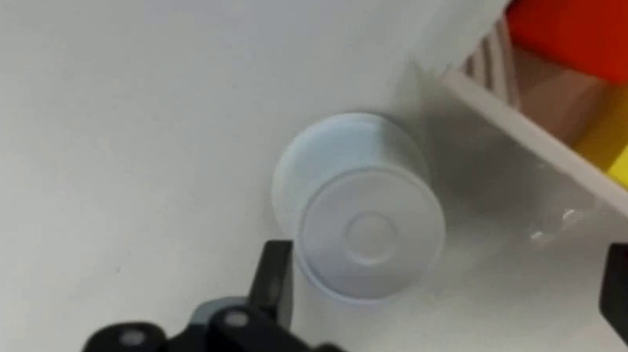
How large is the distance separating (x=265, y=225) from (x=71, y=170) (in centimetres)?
6.8

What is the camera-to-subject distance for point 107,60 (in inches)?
7.35

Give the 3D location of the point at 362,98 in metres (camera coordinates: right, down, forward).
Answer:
(0.015, -0.024, 0.182)

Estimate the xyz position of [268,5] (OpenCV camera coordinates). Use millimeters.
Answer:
(-14, -52, 177)

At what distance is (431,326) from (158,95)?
0.121 meters

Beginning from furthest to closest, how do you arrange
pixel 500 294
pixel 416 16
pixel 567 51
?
pixel 500 294 → pixel 416 16 → pixel 567 51

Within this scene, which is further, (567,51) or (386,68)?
(386,68)

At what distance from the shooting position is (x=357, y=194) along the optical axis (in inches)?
5.71

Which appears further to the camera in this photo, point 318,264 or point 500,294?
point 500,294

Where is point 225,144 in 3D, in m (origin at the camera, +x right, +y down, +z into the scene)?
(-0.029, -0.010, 0.190)

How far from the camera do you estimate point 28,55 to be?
18.9 cm

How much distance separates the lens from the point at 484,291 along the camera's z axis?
7.71 inches

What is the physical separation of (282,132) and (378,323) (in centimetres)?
7.6

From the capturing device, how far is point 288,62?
0.181 m

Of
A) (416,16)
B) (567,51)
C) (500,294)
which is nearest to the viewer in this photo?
(567,51)

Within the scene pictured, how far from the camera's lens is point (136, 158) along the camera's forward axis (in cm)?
19.5

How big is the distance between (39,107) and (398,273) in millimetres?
129

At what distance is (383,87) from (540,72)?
4.7 centimetres

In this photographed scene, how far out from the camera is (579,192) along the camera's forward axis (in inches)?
7.22

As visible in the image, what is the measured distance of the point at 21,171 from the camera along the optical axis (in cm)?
20.0

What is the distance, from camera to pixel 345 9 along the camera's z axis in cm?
17.5

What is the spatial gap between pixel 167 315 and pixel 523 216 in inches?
5.09

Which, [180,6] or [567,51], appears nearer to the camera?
[567,51]
